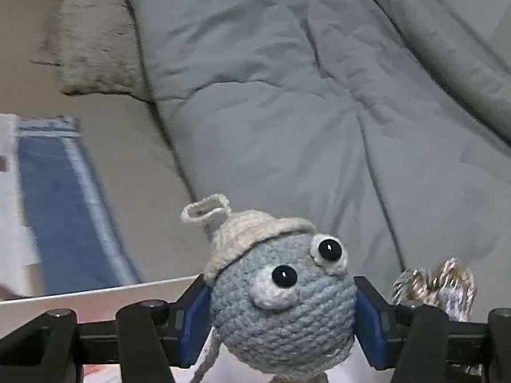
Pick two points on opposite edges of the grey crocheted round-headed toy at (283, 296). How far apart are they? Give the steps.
True span ≈ 4.2 cm
Edges: (211, 299), (355, 295)
Span in pixels = √((355 - 211)² + (299 - 295)²) = 144 px
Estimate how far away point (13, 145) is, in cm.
36.9
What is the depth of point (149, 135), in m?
0.536
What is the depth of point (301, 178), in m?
0.389
